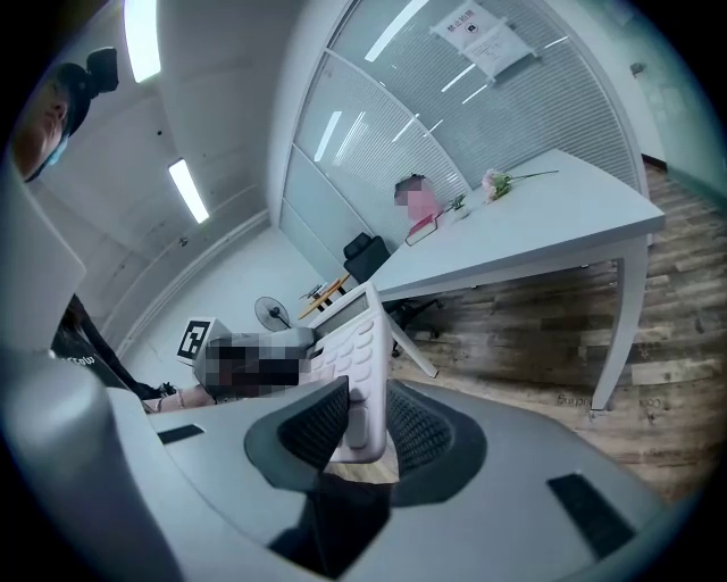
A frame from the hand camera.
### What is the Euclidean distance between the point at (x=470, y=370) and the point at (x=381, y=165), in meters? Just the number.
1.75

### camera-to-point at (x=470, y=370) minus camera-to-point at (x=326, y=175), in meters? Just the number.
-0.83

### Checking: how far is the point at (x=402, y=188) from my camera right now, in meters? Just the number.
1.10

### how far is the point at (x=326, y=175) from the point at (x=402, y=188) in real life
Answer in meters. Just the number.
1.17

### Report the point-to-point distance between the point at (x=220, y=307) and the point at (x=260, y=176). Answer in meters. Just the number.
2.79

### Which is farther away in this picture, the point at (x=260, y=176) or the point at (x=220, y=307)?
point at (x=220, y=307)

